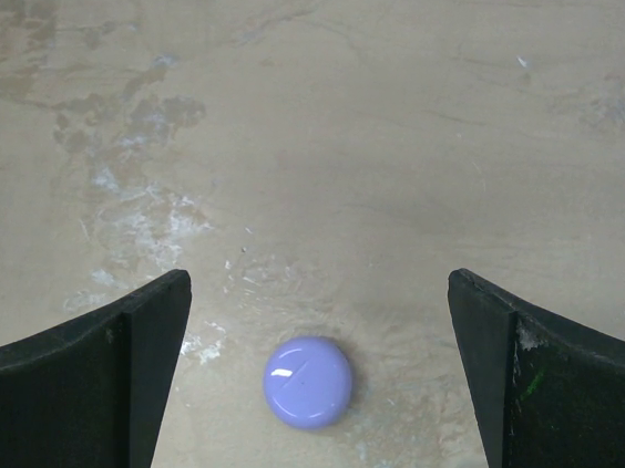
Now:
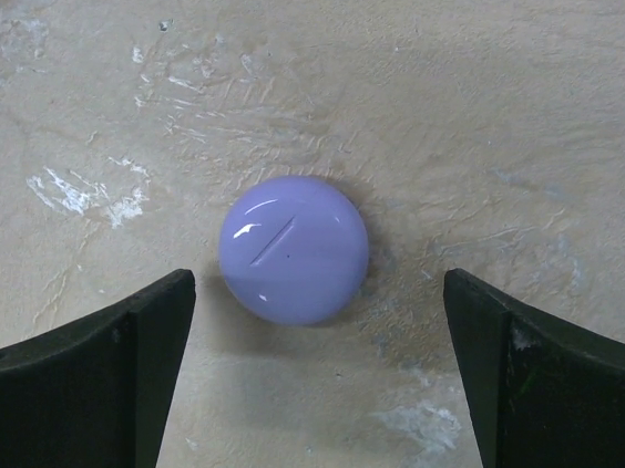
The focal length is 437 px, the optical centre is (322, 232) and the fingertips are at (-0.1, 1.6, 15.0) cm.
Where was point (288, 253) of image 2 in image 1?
[303, 381]
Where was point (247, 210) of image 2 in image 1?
[281, 355]
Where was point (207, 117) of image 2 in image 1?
[263, 300]
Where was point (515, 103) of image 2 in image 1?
[440, 296]
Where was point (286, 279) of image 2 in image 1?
[301, 398]
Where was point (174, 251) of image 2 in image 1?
[236, 380]
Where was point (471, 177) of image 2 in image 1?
[416, 340]
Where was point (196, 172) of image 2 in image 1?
[253, 331]
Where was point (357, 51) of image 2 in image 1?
[349, 265]
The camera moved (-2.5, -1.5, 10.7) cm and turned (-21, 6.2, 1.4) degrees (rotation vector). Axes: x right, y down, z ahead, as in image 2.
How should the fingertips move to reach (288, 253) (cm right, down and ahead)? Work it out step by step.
Same point in image 1: (303, 381)
Lens distortion: small
Corrected for the turn = (303, 381) rotated by (21, -6.2, -1.4) degrees = (259, 217)
Shift in y = 217 - 253 = -36 px
Pixels from centre = 217 - 232 = -15 px
Depth = (focal length * move down - pixels from centre * move ahead) / shift = (437 * (-1.5) - (-15) * 10.7) / (-36) = (-655.5 - (-160.5)) / (-36) = -495 / (-36) = 13.8 cm
Right of the camera = (x - centre x) * depth / focal length = (288 - 322) * 13.8 / 437 = -1.1 cm
Down from the camera = (y - centre y) * depth / focal length = (253 - 232) * 13.8 / 437 = 0.7 cm
Offset = (right, down, depth) - fingertips = (-1.1, 0.7, 13.8) - (-0.1, 1.6, 15.0) = (-1.0, -0.9, -1.2) cm
Would the fingertips close on that exact spot? maybe
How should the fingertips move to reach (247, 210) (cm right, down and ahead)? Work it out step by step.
Same point in image 1: (281, 355)
Lens distortion: small, but the point shifts too little to triangulate reliably
Estimated depth ≈ 13.8 cm
Right of the camera = (x - centre x) * depth / focal length = (247 - 322) * 13.8 / 437 = -2.4 cm
Down from the camera = (y - centre y) * depth / focal length = (210 - 232) * 13.8 / 437 = -0.7 cm
Offset = (right, down, depth) - fingertips = (-2.4, -0.7, 13.8) - (-0.1, 1.6, 15.0) = (-2.3, -2.3, -1.2) cm
Would the fingertips close on that exact spot? no
